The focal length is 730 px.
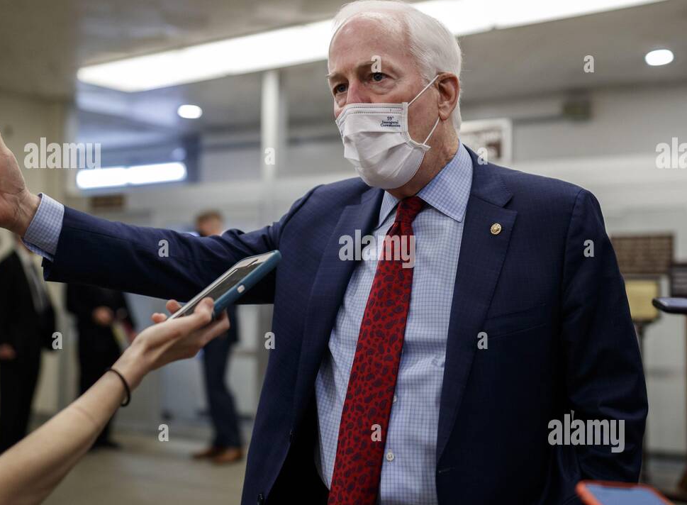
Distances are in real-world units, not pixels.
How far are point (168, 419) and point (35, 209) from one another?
672cm

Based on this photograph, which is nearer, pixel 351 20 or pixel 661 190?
pixel 351 20

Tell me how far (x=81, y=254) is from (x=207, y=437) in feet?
20.5

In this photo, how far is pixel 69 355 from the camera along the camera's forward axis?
28.2ft

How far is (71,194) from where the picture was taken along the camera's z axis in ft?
28.5

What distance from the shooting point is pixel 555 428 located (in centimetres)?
143

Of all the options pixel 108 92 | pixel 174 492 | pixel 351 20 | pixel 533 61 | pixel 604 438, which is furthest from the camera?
pixel 108 92

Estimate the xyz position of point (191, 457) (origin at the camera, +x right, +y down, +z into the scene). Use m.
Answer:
(-1.40, 1.89, 6.73)

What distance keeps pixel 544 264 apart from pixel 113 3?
5327mm

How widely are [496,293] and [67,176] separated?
8159 millimetres

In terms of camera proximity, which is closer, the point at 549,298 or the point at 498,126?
the point at 549,298

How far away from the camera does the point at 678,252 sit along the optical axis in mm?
5554

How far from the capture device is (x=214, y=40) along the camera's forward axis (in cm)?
668

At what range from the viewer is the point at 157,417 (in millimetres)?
7836

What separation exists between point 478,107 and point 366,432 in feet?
21.6

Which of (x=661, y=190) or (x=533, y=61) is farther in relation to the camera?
(x=533, y=61)

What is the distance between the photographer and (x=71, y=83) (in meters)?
8.10

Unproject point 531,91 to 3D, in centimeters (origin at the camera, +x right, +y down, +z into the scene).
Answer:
(188, -161, 730)

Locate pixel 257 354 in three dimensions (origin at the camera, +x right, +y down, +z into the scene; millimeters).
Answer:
(-826, 991, 7058)

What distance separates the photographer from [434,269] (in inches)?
60.9

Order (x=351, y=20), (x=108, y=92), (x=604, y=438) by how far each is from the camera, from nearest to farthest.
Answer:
1. (x=604, y=438)
2. (x=351, y=20)
3. (x=108, y=92)

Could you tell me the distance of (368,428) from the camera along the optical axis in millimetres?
1430

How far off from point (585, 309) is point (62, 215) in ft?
3.53
